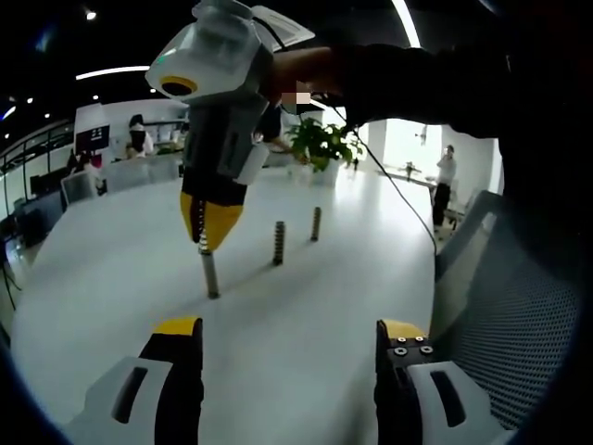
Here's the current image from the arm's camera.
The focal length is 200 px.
**Question:** Please report the distance between the lens and the spring located at x=201, y=228. Answer in mm. Return JSON.
**Answer:** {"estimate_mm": 165}

**Question:** Let me check the distance from the surface at x=182, y=328 to the spring located at x=201, y=228. Answer in mm. Return JSON.
**Answer:** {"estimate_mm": 103}

**Question:** Depth of the surface at x=188, y=305 from the viewer, in mm? Return JSON.
**Answer:** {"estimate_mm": 174}

**Question:** Can you tell how far the surface at x=182, y=328 is from the camera, in mm? Return JSON.
**Answer:** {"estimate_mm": 81}

**Question:** For this image, determine the depth of the surface at x=308, y=390. Answer in mm. Return JSON.
**Answer:** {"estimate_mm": 108}

